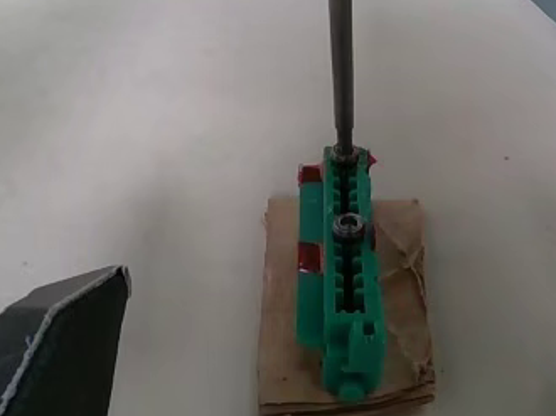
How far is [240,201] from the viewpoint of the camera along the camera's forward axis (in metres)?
0.138

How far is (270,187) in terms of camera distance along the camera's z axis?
0.140 meters

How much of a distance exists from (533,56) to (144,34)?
10.4 cm

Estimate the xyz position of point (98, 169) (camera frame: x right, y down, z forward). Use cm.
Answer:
(-3.9, -0.8, 14.8)

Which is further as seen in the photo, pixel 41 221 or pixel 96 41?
pixel 96 41

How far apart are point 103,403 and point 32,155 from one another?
79 millimetres

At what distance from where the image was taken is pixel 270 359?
0.347ft

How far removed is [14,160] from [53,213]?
0.071 ft

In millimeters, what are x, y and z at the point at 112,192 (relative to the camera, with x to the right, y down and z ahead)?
(-35, -3, 142)

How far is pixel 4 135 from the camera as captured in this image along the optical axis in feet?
0.520

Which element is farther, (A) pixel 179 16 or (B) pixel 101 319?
(A) pixel 179 16

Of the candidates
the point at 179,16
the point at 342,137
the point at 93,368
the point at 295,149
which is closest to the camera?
the point at 93,368

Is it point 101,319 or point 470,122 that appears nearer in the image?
point 101,319

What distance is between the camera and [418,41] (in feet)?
0.580

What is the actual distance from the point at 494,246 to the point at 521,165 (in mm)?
25

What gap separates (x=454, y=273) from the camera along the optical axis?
12.0cm

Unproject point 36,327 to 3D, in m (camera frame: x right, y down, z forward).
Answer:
(-0.027, 0.013, 0.073)

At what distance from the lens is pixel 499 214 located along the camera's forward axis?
0.129 meters

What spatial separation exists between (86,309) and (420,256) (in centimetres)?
6.1

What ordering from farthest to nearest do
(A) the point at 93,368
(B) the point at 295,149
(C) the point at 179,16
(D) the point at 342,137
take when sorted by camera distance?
(C) the point at 179,16 → (B) the point at 295,149 → (D) the point at 342,137 → (A) the point at 93,368

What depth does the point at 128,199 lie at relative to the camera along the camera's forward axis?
14.0 centimetres

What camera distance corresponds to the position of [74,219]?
0.137 m

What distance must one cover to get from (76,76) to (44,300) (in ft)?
0.346
